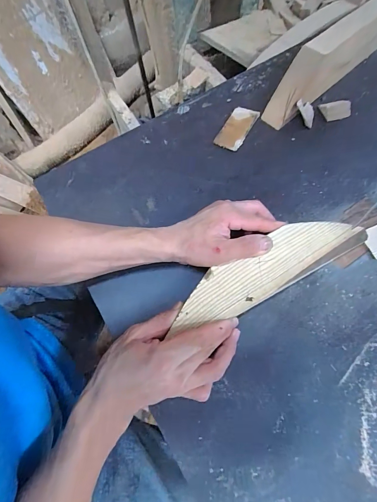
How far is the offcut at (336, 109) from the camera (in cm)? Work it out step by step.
Endpoints: (319, 110), (351, 104)
Real size ≈ 5.4 cm
Size in pixels = √((351 - 319)² + (110 - 104)²) = 33 px
Focal length ≈ 290 px
Depth = focal length · real size / size in pixels = 290 · 5.4 / 33 = 47.5 cm
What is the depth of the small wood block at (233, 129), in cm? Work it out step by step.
Endpoints: (248, 109), (224, 148)
Real size ≈ 7.5 cm
Size in pixels = √((248 - 224)² + (148 - 109)²) = 46 px
Depth = focal length · real size / size in pixels = 290 · 7.5 / 46 = 47.3 cm
